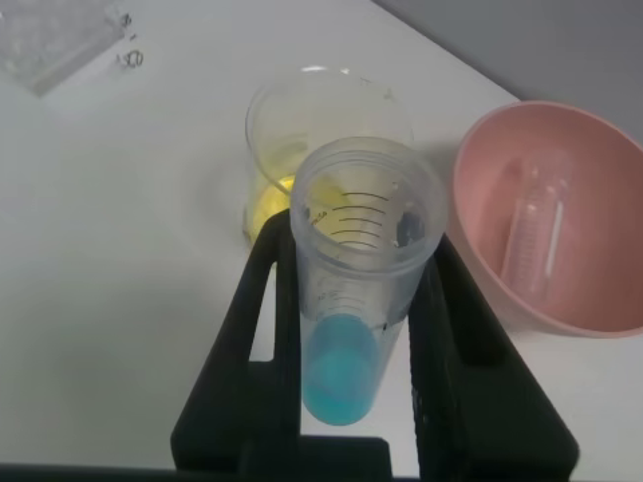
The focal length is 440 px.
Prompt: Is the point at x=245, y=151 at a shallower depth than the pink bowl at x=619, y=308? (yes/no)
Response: no

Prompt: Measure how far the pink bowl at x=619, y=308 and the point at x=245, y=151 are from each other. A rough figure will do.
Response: Estimated: 10 inches.

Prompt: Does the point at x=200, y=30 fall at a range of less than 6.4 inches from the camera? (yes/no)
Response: no

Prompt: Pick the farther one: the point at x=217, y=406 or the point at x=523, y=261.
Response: That's the point at x=523, y=261.

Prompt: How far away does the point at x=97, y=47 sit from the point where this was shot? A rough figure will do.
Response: It's about 13 inches away.

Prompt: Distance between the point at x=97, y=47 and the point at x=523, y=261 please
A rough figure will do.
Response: About 14 inches.

